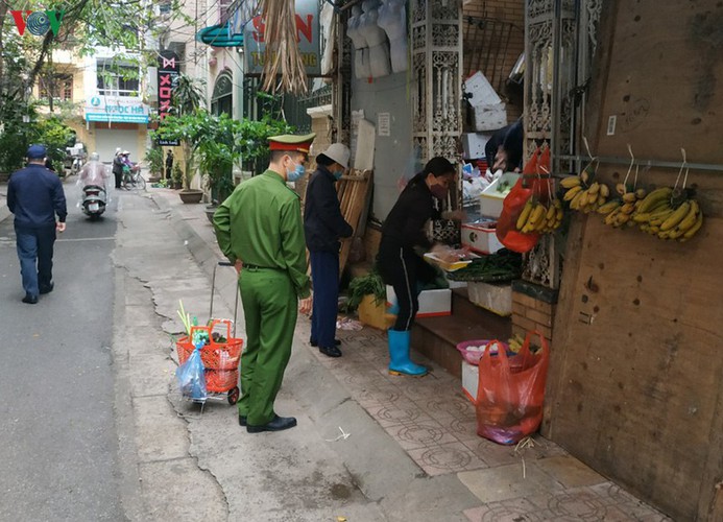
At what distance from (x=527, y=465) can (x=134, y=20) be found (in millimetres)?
15351

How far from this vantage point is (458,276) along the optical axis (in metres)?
6.14

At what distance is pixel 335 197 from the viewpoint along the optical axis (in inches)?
271

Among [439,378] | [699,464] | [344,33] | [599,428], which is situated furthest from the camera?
[344,33]

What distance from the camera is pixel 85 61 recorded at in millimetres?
50219

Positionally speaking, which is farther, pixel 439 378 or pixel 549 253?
pixel 439 378

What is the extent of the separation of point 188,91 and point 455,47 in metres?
16.0

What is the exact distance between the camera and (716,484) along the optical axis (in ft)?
11.1

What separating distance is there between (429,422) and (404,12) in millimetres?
4454

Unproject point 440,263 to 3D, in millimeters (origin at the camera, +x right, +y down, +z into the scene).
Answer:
(674, 22, 6207)

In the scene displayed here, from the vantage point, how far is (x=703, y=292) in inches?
139

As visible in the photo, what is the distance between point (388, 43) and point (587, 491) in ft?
18.5

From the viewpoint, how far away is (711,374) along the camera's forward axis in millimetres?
3467

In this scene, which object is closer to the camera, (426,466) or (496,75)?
(426,466)

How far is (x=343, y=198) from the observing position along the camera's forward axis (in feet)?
30.0

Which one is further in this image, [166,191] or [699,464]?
[166,191]

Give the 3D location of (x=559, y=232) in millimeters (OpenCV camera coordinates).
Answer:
(1299, -188, 4781)

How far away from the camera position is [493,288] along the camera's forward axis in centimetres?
591

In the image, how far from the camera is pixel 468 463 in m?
4.34

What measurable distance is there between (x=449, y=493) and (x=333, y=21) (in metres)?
7.05

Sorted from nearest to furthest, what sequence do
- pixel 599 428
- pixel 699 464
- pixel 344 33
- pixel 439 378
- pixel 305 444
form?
pixel 699 464, pixel 599 428, pixel 305 444, pixel 439 378, pixel 344 33

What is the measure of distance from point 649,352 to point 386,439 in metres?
1.74

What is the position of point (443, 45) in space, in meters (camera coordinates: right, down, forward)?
(0.80, -2.08, 7.05)
